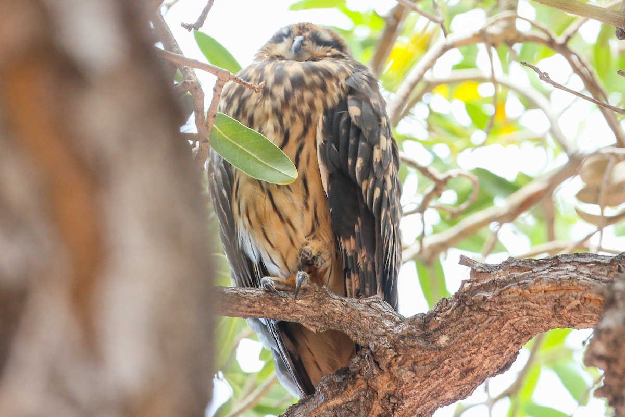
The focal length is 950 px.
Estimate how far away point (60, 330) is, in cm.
40.2
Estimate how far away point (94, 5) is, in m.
0.409
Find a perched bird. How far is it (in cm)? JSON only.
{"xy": [321, 196], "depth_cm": 84.4}
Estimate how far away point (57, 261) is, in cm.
40.2
